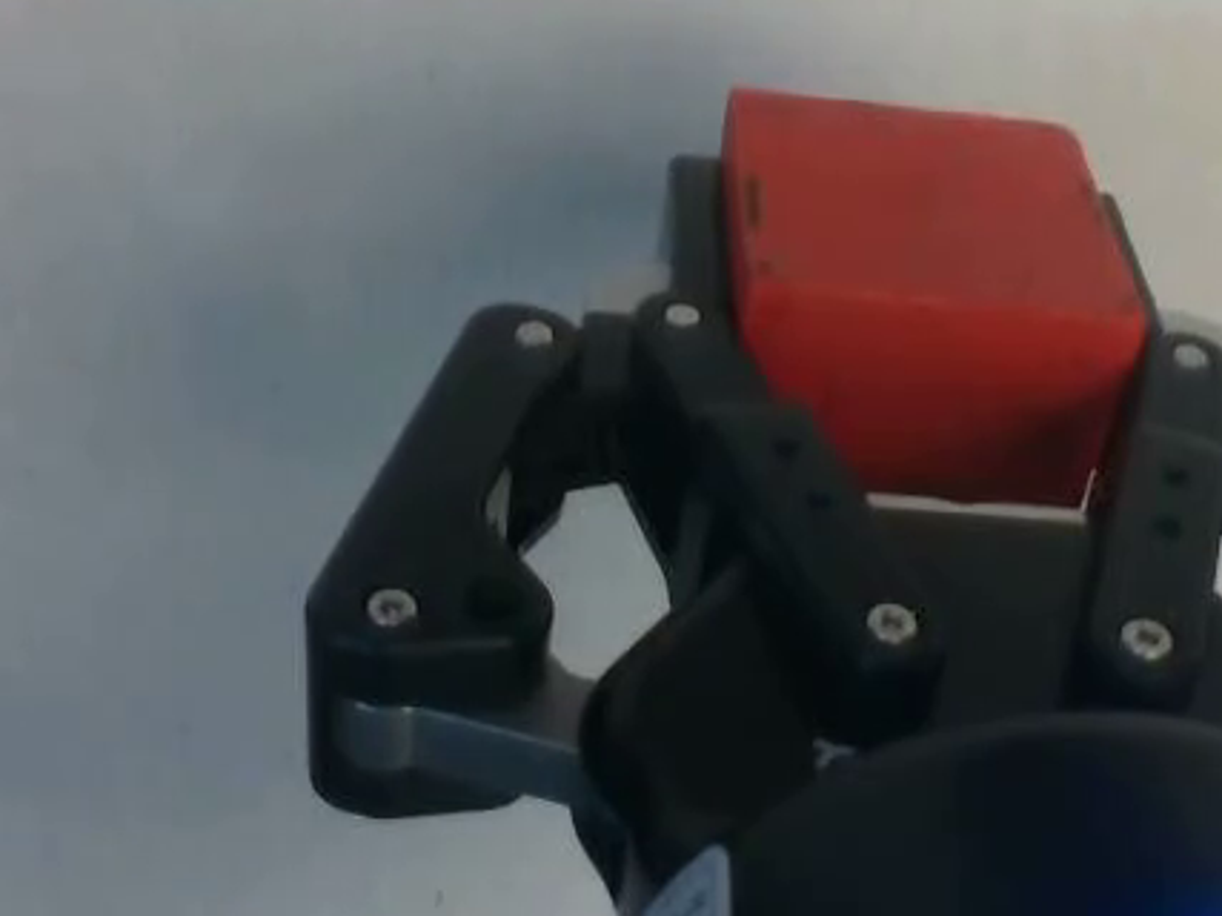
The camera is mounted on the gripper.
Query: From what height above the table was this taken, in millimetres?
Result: 296
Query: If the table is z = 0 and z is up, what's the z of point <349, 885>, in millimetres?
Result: 0
